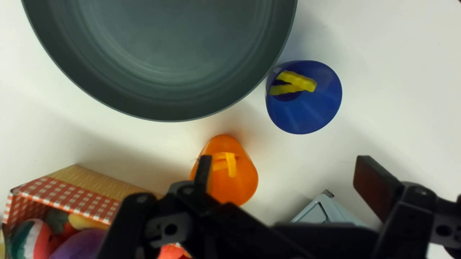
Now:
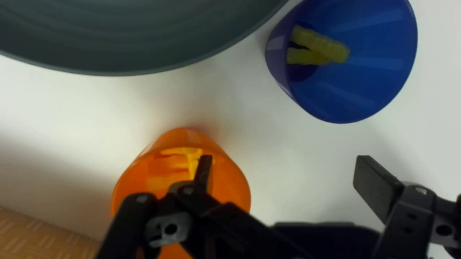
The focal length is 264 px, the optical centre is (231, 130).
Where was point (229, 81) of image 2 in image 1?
[246, 105]
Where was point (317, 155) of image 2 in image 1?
[309, 145]
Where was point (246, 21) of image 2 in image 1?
[247, 85]
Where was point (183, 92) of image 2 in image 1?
[219, 114]
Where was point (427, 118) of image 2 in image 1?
[390, 114]
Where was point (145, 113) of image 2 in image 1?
[199, 128]
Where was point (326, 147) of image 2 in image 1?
[315, 139]
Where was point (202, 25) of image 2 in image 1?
[225, 86]
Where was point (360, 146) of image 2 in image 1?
[340, 136]
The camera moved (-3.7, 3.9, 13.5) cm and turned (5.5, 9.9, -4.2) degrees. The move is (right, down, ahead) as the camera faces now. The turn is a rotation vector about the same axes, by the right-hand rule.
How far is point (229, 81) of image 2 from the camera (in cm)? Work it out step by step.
Match in image 1: (246, 105)
Lens distortion: small
With the camera's turn undone = (246, 105) rotated by (-5.5, -9.9, 4.2) degrees = (201, 130)
Shift in y = 130 - 81 = 49 px
Pixels from centre = 130 - 130 = 0 px
Depth = (focal length · move down - pixels from centre · move ahead) / shift = (264 · 3.9 - 0 · 13.5) / 49 = (1029.6 - 0) / 49 = 1029.6 / 49 = 21.0 cm
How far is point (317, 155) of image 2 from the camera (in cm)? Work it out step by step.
Match in image 1: (309, 145)
Lens distortion: small
With the camera's turn undone = (309, 145) rotated by (-5.5, -9.9, 4.2) degrees = (260, 174)
Shift in x = 260 - 317 = -57 px
Pixels from centre = 260 - 231 = 29 px
Depth = (focal length · move right - pixels from centre · move ahead) / shift = (264 · (-3.7) - 29 · 13.5) / (-57) = (-976.8 - 391.5) / (-57) = -1368.3 / (-57) = 24.0 cm
